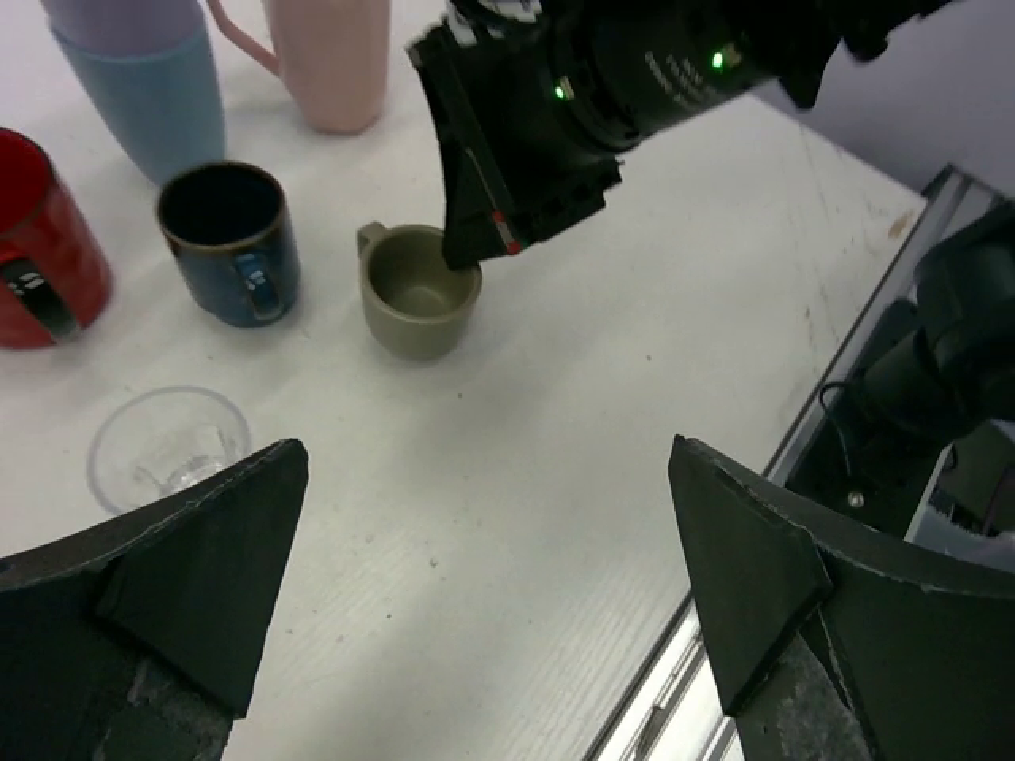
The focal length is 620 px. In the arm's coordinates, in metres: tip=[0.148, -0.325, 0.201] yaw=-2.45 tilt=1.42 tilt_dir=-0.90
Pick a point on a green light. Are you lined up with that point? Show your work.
Green light: pixel (717, 61)
Going straight down, the gripper lands at: (445, 642)
Offset right in the picture ≈ 0.062 m
Offset up in the picture ≈ 0.119 m
Picture right, in the arm's axes = (cos(yaw), sin(yaw)) = (cos(-2.45), sin(-2.45)) = (-0.770, -0.638)
Picture up, in the arm's axes = (-sin(yaw), cos(yaw)) = (0.638, -0.770)
Move = offset right × picture right + offset up × picture up = 0.062 × (-0.770, -0.638) + 0.119 × (0.638, -0.770) = (0.028, -0.131) m
New position = tip + move = (0.148, -0.325) + (0.028, -0.131) = (0.176, -0.456) m
Distance to move = √(0.028² + (-0.131)²) = 0.134 m
Lined up (within 0.02 m)? 0.134 ≥ 0.02, so no
